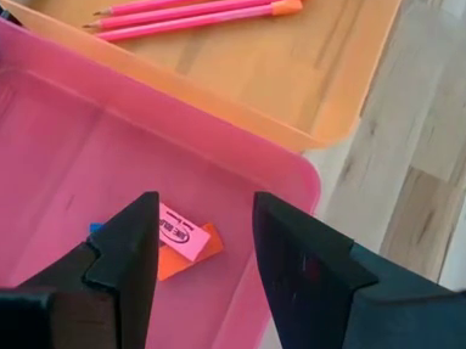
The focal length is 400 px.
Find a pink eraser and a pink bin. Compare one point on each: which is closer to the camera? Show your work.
Pink eraser: pixel (183, 236), depth ≈ 26.0 cm
Pink bin: pixel (16, 141), depth ≈ 29.4 cm
Depths: 26.0 < 29.4
Answer: pink eraser
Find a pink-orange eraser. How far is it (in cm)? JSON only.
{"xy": [172, 263], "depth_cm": 26.2}
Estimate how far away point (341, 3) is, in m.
0.321
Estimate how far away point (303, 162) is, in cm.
22.2
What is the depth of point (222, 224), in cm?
27.8
